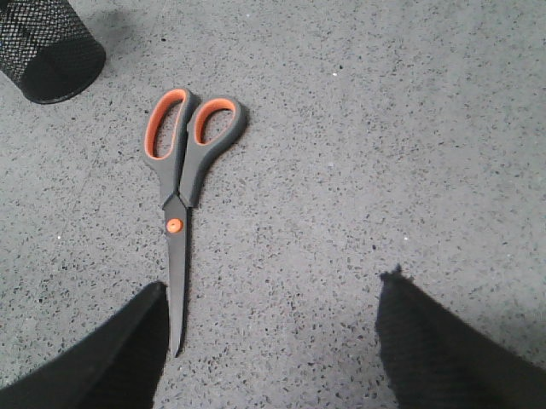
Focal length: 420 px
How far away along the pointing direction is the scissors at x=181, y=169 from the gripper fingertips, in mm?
186 mm.

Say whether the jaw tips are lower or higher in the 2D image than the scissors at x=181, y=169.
Lower.

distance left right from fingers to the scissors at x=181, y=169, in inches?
2.6 in to the left.

